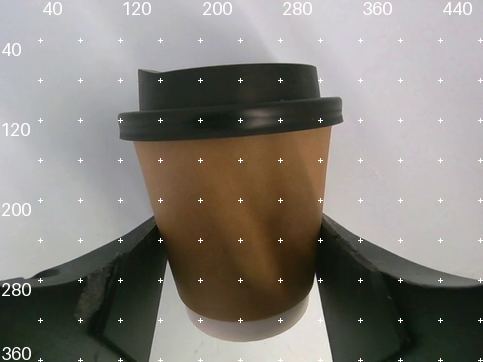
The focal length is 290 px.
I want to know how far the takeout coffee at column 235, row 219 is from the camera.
roughly 9.5cm

